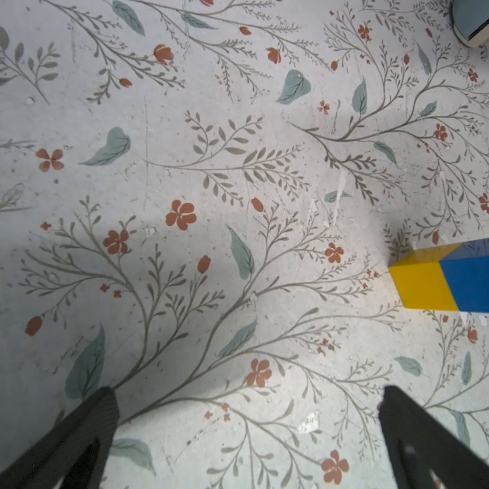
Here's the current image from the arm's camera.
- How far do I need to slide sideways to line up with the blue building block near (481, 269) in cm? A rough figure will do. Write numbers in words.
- Right thirteen centimetres.
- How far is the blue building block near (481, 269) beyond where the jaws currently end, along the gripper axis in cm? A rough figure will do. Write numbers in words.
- Seven centimetres.
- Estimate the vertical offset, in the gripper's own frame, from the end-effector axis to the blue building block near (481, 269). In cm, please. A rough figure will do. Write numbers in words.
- Up one centimetre.
